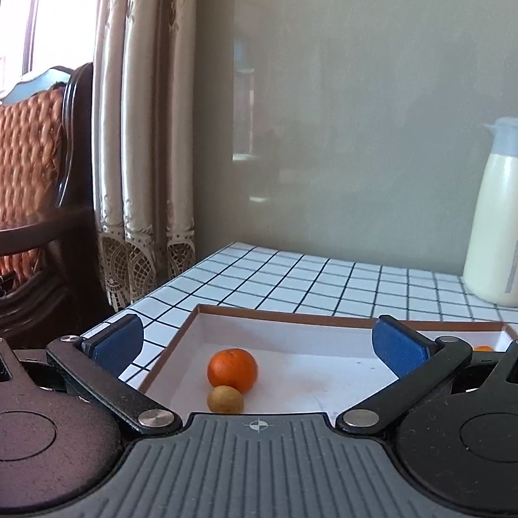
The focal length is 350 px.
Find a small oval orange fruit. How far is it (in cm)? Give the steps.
Pixel: (231, 367)
Opposite edges: (208, 363), (257, 374)
Span in the image = sqrt((257 - 208)**2 + (374 - 363)**2) = 50 px
Physical span ~ 4.1 cm
Depth = focal length * physical span / span in the image = 350 * 4.1 / 50 = 28.7 cm
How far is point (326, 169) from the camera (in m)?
0.614
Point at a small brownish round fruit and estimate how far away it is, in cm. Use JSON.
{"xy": [224, 400], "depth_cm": 24.2}
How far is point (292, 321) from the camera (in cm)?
32.9
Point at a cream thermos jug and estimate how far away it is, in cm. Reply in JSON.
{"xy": [509, 238], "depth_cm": 39.4}
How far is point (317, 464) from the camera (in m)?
0.049
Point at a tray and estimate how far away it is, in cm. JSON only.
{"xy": [317, 363], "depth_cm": 32.1}
